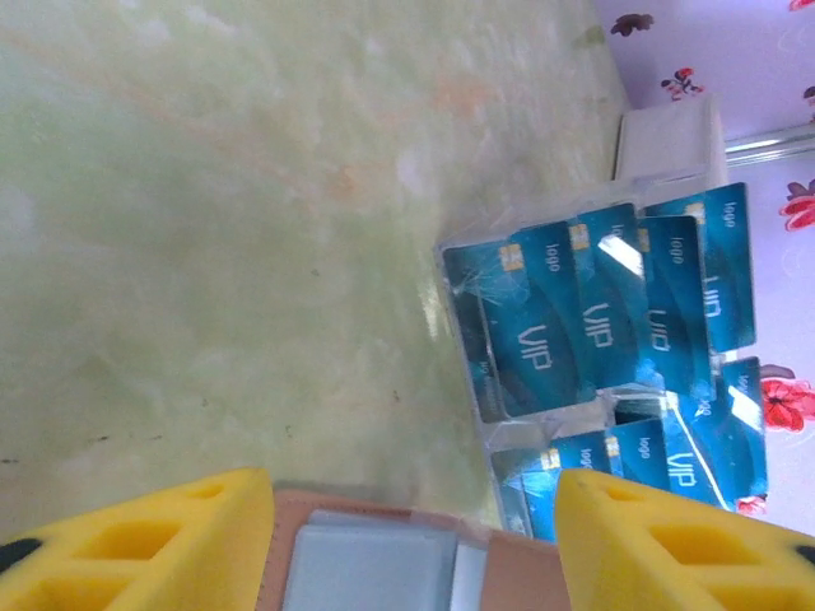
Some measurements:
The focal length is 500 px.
Where should a text box go to avoid covering the blue VIP card at pixel [720, 209], right or left? Format: JSON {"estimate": "left"}
Could a small leftward step, from the camera's view, help line the gripper up with the blue VIP card at pixel [720, 209]? Format: JSON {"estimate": "no"}
